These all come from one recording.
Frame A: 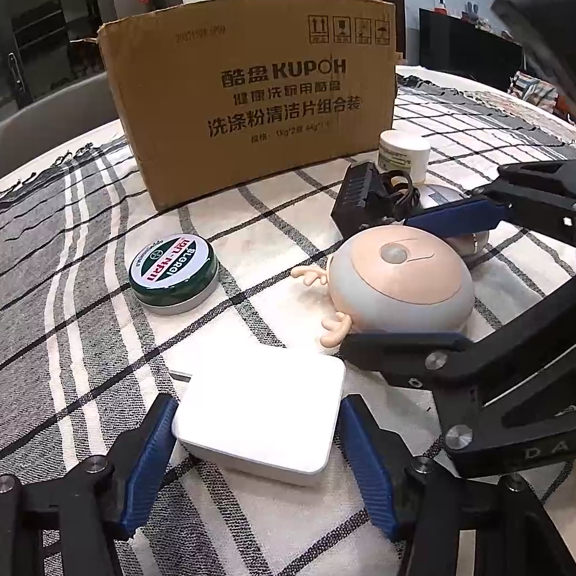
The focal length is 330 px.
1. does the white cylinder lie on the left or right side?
right
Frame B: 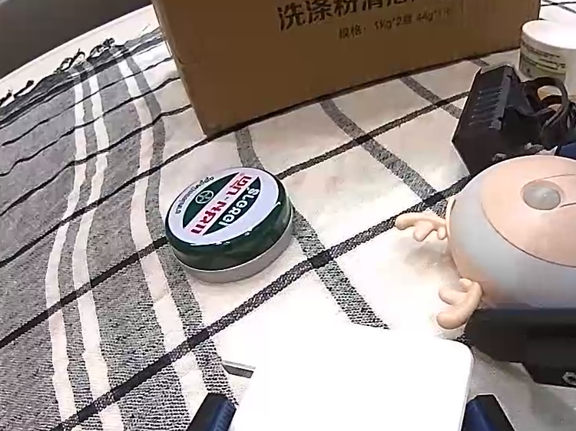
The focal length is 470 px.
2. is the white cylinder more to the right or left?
right
